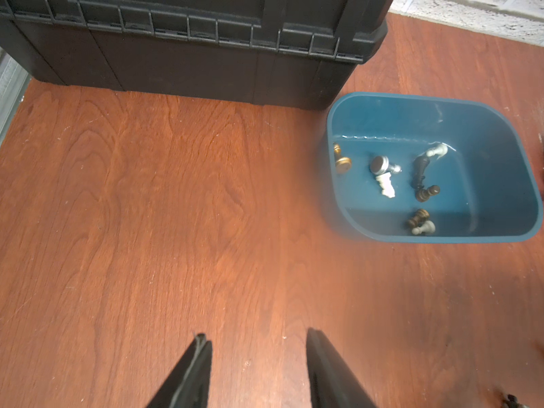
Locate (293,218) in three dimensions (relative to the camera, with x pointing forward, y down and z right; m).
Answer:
(0.288, 0.017, 0.027)

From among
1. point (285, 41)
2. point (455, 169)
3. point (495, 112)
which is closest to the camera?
point (285, 41)

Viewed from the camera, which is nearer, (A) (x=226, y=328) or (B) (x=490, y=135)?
(A) (x=226, y=328)

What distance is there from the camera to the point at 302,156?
12.32 inches

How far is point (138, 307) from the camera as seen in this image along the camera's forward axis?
0.764 ft

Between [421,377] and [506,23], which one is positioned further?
[506,23]

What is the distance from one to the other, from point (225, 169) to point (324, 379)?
0.250m

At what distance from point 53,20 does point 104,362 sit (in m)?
0.300

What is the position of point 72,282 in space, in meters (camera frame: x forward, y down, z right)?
(0.230, 0.077, -0.210)

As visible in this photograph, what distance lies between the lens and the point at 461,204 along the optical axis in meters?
0.328

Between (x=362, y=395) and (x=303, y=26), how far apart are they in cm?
25.7

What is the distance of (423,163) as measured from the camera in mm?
326

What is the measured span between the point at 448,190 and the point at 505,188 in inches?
2.17

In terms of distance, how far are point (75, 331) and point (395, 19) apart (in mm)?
646

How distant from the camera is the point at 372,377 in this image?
0.258 m

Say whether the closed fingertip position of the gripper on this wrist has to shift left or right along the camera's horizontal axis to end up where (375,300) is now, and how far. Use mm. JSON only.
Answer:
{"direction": "right", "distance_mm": 129}

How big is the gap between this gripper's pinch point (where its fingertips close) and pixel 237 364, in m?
0.177

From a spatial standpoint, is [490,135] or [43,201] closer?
[43,201]

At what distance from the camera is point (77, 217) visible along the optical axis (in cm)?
24.8

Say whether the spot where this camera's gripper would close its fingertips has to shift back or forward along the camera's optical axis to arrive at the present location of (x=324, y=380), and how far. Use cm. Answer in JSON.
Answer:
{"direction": "back", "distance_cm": 2.3}

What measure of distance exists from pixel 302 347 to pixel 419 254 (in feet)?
0.617

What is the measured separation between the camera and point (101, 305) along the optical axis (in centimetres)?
22.8

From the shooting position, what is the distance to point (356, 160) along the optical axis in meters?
0.322

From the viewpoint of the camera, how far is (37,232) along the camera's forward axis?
0.782ft

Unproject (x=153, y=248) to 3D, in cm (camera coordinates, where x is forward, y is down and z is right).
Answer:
(25.1, 4.7, -13.4)

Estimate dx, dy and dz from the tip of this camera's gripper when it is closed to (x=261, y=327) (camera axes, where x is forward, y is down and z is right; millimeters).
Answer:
(153, 75, -8)

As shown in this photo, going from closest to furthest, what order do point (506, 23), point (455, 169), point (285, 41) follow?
point (285, 41)
point (455, 169)
point (506, 23)
